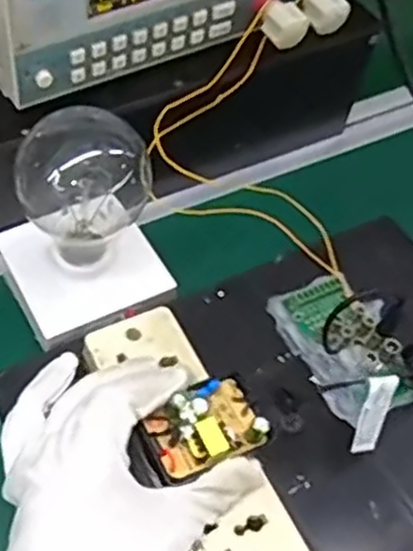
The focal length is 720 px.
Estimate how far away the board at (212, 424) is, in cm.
33.2
